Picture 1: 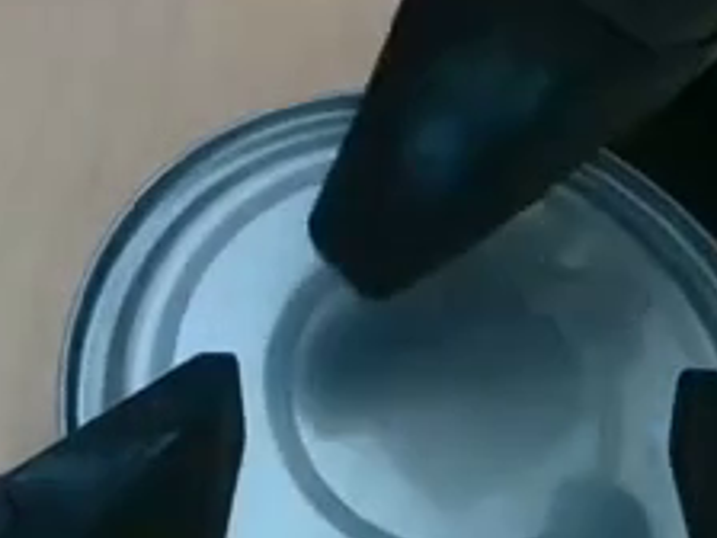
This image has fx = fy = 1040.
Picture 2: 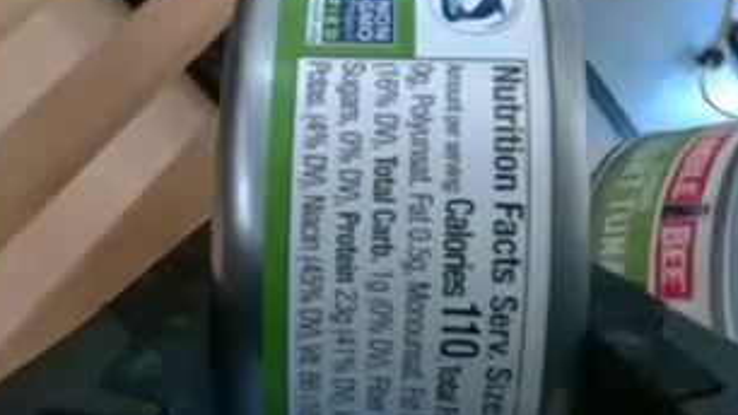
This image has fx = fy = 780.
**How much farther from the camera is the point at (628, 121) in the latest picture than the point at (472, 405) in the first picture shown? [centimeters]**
198.8 centimetres

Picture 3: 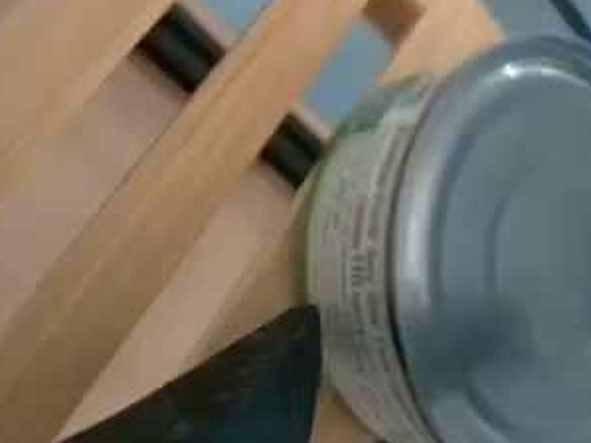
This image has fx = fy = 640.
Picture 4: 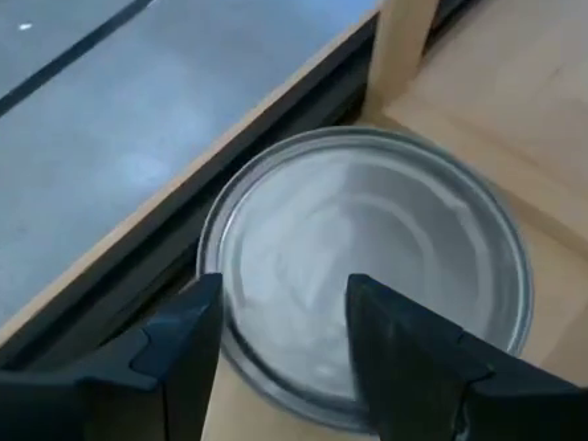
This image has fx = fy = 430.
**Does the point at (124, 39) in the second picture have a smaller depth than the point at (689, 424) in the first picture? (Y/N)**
N

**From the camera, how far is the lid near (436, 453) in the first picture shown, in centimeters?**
11.6 centimetres

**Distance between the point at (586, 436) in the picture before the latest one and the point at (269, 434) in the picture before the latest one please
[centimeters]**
7.6 centimetres

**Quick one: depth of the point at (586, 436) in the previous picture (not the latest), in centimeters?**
12.4 centimetres

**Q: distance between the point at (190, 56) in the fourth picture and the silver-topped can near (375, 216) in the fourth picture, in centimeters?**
119.8 centimetres

